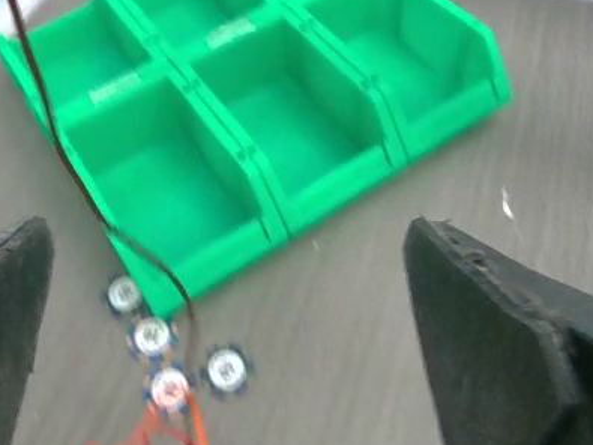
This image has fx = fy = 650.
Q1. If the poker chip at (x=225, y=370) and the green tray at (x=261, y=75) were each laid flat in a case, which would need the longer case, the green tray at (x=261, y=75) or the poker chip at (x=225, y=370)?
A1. The green tray.

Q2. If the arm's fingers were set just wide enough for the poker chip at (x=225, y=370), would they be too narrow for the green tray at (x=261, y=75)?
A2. Yes.

